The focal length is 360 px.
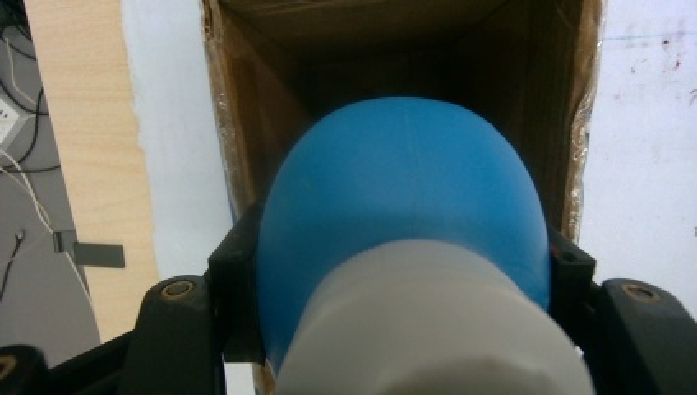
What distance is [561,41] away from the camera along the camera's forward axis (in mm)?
97

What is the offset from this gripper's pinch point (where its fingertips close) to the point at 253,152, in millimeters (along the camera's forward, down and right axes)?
(5, -23, -41)

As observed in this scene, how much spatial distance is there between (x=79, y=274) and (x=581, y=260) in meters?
1.413

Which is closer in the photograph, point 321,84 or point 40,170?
point 321,84

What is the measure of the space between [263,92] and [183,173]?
0.185 metres

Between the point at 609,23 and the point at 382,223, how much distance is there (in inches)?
10.26

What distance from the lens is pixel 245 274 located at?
2.96 inches

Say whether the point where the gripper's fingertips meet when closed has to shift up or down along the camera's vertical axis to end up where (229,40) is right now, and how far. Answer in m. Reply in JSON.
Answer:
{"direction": "up", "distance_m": 0.054}

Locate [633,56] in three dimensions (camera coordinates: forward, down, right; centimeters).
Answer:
(23.6, -9.4, 19.0)

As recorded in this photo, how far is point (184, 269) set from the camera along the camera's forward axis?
1.032 feet

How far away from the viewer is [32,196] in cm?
108.2

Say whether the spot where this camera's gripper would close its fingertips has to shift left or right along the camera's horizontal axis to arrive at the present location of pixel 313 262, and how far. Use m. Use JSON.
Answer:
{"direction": "left", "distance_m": 0.017}

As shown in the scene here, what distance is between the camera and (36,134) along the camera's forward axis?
103.6 centimetres

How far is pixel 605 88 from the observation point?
241 millimetres

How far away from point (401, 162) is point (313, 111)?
19.5 cm

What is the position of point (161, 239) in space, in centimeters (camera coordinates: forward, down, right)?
(31.1, 3.6, -16.3)

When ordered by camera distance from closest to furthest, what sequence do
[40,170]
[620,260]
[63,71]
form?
[620,260], [63,71], [40,170]

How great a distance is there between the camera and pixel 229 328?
77 mm

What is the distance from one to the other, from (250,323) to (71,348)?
5.023ft

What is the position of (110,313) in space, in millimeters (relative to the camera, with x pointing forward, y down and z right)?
(343, 111, -230)

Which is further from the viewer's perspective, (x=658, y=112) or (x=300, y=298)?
(x=658, y=112)

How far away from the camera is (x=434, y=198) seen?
0.071 metres

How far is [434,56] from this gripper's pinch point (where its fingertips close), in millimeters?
177

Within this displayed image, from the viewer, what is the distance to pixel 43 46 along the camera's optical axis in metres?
0.288

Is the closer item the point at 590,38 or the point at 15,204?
the point at 590,38

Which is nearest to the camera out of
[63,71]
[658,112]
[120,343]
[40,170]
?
[120,343]

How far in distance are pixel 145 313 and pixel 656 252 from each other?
0.336 metres
